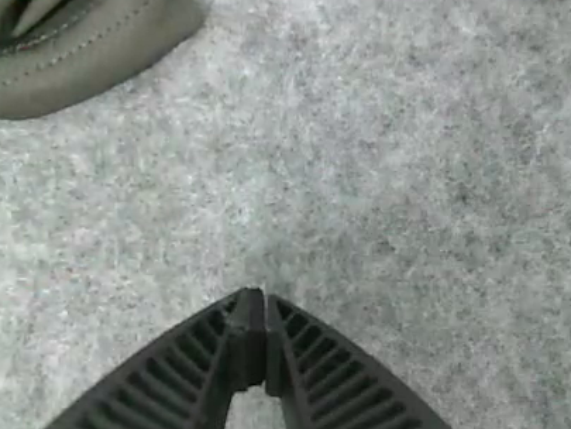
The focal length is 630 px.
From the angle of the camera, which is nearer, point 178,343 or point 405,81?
point 178,343

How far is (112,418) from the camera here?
93 mm

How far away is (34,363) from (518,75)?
123 mm

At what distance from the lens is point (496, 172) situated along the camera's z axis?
0.137m

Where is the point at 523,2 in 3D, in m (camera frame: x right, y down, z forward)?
(0.053, -0.047, 0.140)

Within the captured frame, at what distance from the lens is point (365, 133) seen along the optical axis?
5.49 inches

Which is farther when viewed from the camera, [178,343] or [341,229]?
[341,229]

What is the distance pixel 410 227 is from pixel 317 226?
2.0cm

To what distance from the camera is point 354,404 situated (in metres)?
0.096

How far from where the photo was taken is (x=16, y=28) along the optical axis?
13.9cm

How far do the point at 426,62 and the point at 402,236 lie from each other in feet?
0.128

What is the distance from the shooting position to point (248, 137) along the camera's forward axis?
14.1cm

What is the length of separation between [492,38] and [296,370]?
0.281 ft

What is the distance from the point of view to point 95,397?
0.096 meters

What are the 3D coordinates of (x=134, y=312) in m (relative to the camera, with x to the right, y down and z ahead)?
(-0.033, 0.021, 0.140)

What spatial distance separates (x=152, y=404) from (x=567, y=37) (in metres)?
0.114

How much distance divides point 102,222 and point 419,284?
0.232 feet

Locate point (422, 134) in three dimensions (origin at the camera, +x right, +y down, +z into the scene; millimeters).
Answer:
(30, -18, 139)

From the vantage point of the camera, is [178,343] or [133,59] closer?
[178,343]

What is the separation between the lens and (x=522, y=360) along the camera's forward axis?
0.437 feet

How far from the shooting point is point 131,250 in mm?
141
